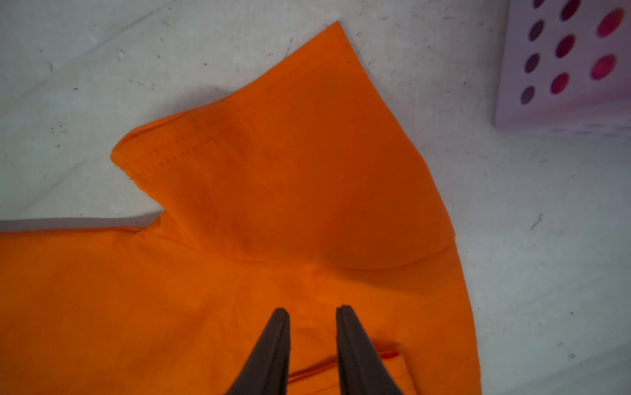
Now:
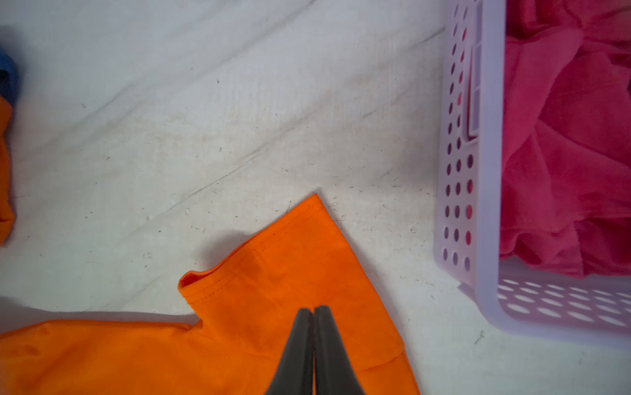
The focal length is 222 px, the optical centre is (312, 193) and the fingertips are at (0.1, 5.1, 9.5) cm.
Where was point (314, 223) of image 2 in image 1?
[332, 73]
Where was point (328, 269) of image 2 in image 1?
[354, 141]
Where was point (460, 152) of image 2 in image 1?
out of view
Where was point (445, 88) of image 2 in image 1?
out of view
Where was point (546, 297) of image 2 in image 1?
out of view
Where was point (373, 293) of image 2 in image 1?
[418, 171]
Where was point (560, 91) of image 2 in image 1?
out of view
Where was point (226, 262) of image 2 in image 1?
[195, 112]
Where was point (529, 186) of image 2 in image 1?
out of view
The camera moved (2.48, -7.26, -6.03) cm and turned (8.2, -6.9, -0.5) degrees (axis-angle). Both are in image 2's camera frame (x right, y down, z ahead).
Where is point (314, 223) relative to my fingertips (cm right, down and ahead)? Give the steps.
In image 1: (332, 73)
Lens distortion: small
Without the rotation = (332, 73) rotated by (-8.2, 6.9, 0.5) degrees = (358, 110)
Parallax in y = 110 - 223 = -113 px
Pixels from centre = 110 - 193 = -83 px
Depth = (focal length * move down - pixels from centre * move ahead) / parallax = (222 * (-7.26) - (-83) * (-6.03)) / (-113) = (-1611.72 - 500.49) / (-113) = -2112.21 / (-113) = 18.7 cm
Right of the camera ~ 0.2 cm
Down from the camera ~ 2.3 cm
Offset = (right, down, depth) - fingertips = (0.2, 2.3, 18.7) - (0.1, 5.1, 9.5) = (0.1, -2.8, 9.2) cm
Between the fingers? no
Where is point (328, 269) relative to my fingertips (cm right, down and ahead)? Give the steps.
In image 1: (354, 141)
Lens distortion: small, but non-square pixels can throw off triangulation
Depth ~ 19.4 cm
Right of the camera ~ 1.5 cm
Down from the camera ~ 6.2 cm
Offset = (right, down, depth) - fingertips = (1.5, 6.2, 19.4) - (0.1, 5.1, 9.5) = (1.4, 1.1, 9.9) cm
Between the fingers? no
